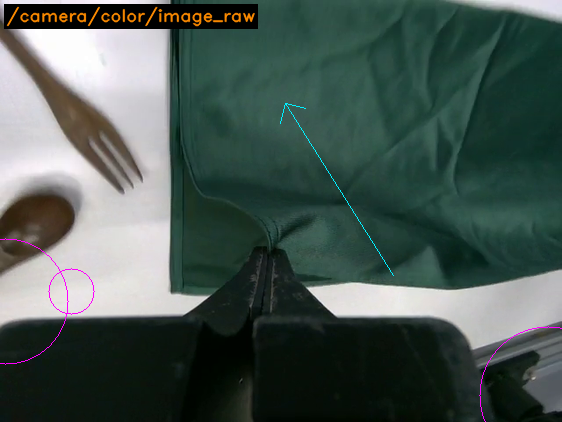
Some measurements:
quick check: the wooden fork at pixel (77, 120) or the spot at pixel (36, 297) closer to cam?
wooden fork at pixel (77, 120)
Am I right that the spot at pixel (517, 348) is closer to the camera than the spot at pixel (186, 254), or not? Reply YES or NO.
NO
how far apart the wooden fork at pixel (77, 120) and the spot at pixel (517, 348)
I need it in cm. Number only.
63.9
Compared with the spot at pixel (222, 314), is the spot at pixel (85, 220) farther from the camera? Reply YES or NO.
YES
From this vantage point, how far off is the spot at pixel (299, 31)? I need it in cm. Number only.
19.6
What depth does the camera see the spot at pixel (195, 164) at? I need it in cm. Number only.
21.1
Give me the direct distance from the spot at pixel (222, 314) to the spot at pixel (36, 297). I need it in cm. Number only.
20.2
